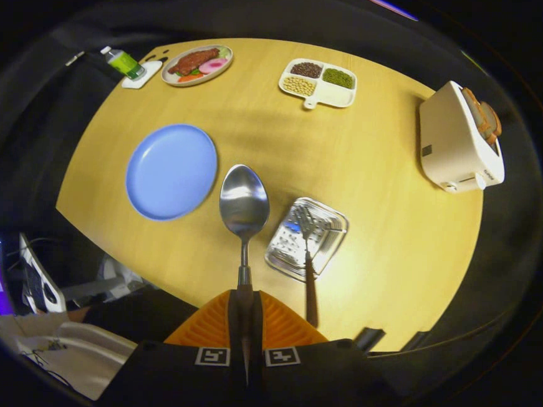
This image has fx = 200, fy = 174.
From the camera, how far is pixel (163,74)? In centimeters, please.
39.8 centimeters

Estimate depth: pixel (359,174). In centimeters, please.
32.6 centimeters

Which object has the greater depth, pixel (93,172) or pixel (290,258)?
pixel (93,172)

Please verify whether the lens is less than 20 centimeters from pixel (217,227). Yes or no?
no

